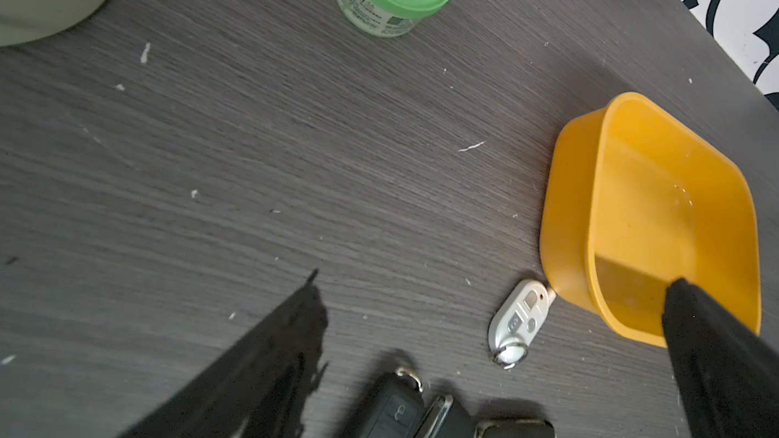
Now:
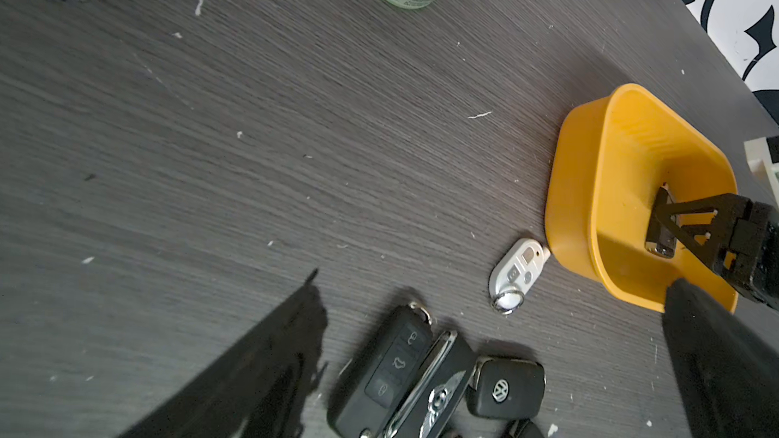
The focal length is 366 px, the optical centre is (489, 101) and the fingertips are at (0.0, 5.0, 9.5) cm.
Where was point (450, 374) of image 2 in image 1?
out of view
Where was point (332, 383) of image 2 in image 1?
out of view
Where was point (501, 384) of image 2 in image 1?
out of view
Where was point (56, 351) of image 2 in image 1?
out of view
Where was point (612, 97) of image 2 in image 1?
[609, 108]
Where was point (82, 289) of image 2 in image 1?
[0, 396]
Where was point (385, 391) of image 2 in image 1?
out of view
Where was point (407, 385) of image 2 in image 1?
out of view
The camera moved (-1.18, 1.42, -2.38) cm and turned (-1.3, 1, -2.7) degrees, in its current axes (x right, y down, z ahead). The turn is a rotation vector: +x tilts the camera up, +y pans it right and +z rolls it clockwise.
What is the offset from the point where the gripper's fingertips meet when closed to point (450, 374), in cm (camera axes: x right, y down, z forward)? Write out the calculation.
Match in image 1: out of view, so can't triangulate
Depth by eye: about 23.3 cm
Right of the camera: about -2.5 cm
Down from the camera: about 16.3 cm
From the fingertips = (right, down, depth) - fingertips = (-2.5, 16.3, 23.3) - (0.0, 5.0, 9.5) = (-2.5, 11.3, 13.8) cm
Between the fingers? no
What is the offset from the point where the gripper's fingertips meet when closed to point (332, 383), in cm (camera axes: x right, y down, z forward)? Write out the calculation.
Match in image 1: out of view, so can't triangulate
Depth by eye: about 20.8 cm
Right of the camera: about -9.0 cm
Down from the camera: about 15.0 cm
From the fingertips = (right, down, depth) - fingertips = (-9.0, 15.0, 20.8) - (0.0, 5.0, 9.5) = (-9.0, 10.0, 11.3) cm
Between the fingers? no
